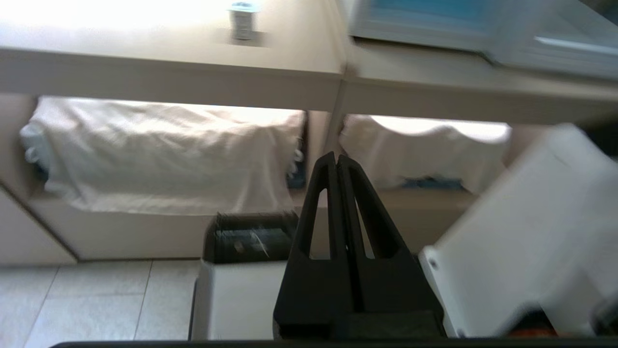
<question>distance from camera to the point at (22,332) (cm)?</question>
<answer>103.7 cm.</answer>
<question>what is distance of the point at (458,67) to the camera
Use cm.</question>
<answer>72.0 cm.</answer>
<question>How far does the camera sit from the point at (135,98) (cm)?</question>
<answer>62.2 cm.</answer>
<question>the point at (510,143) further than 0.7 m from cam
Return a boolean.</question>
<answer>True</answer>
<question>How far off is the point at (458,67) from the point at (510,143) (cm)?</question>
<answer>72.6 cm.</answer>
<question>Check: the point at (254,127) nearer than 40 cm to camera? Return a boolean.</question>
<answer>False</answer>
